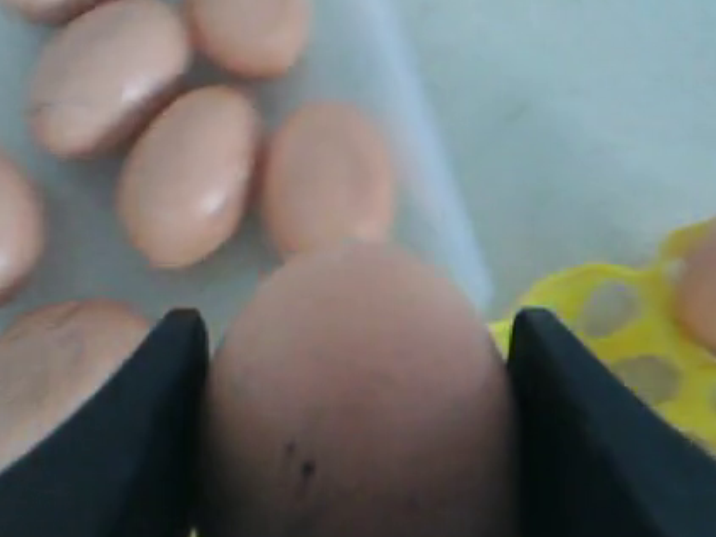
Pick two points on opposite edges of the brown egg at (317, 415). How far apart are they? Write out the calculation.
Real size ≈ 3.7 cm
Edge pixels: (204, 415), (514, 415)
Size in pixels = 514 - 204 = 310 px
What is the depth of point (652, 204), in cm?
31.8
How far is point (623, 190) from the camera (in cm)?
31.9
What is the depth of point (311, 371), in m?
0.093
